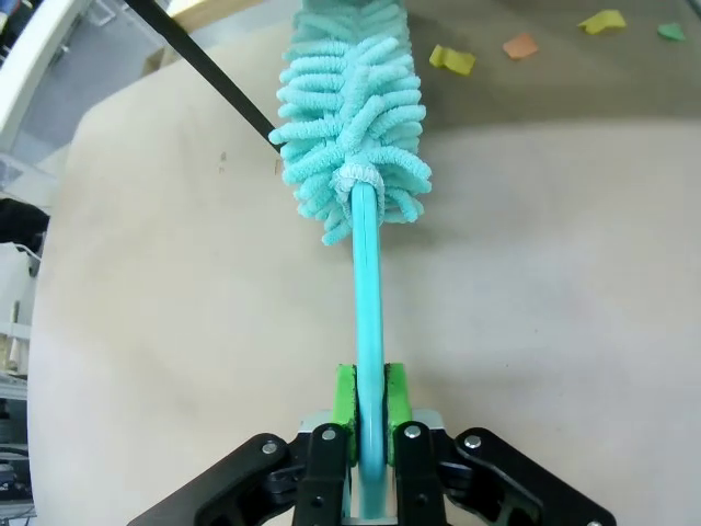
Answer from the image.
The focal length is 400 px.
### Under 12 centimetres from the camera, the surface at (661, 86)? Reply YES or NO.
NO

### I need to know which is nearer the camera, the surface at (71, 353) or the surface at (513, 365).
the surface at (513, 365)

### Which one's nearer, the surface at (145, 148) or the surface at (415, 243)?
the surface at (415, 243)

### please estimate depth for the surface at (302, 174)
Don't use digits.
sixteen centimetres

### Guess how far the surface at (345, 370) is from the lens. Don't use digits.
fourteen centimetres

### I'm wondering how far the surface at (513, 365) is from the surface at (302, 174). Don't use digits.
sixteen centimetres

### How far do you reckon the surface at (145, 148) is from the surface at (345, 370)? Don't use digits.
thirty-seven centimetres

